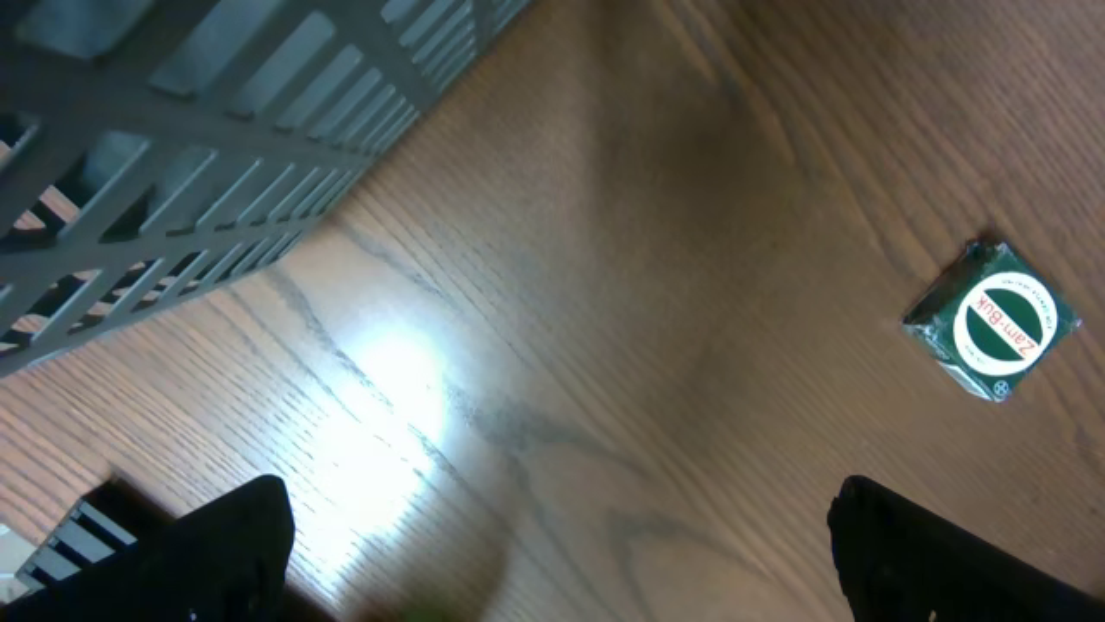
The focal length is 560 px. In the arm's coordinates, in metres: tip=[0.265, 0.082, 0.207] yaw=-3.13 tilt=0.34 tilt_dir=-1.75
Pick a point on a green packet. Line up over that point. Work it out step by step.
Green packet: pixel (988, 318)
Going straight down, the gripper lands at: (529, 326)
Error right in the picture ≈ 0.248 m
Error up in the picture ≈ 0.007 m
Picture right, in the arm's axes = (cos(yaw), sin(yaw)) = (cos(-3.13), sin(-3.13)) = (-1.000, -0.012)
Picture up, in the arm's axes = (-sin(yaw), cos(yaw)) = (0.012, -1.000)
Move = error right × picture right + error up × picture up = 0.248 × (-1.000, -0.012) + 0.007 × (0.012, -1.000) = (-0.248, -0.010) m
Target = tip + move = (0.265, 0.082) + (-0.248, -0.010) = (0.017, 0.072) m
Distance to move = √((-0.248)² + (-0.010)²) = 0.248 m
Already lined up (within 0.02 m)? 0.248 ≥ 0.02, so no
